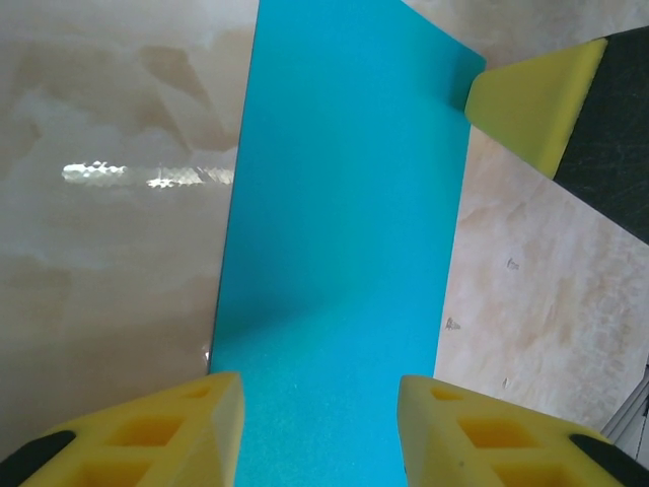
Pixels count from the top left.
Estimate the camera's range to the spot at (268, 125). about 0.095 metres
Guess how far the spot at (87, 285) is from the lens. about 0.076 metres
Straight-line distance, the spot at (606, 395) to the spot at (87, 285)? about 0.484 metres
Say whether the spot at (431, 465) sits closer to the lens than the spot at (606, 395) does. yep
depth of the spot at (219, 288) about 0.095 metres
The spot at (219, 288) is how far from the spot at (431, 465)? about 0.058 metres
